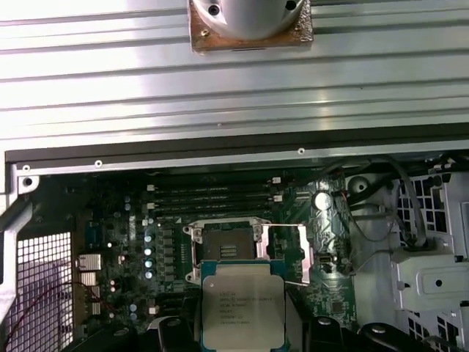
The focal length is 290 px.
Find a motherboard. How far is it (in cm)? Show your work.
Pixel: (158, 223)
Edges: (81, 252), (350, 248)
Span in pixels = sqrt((350 - 81)**2 + (252 - 248)**2) = 269 px
Physical span ~ 30.6 cm
Depth = focal length * physical span / span in pixels = 290 * 30.6 / 269 = 33.0 cm
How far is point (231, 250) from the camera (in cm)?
33.6
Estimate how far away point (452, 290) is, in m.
0.253
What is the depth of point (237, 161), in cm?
19.5
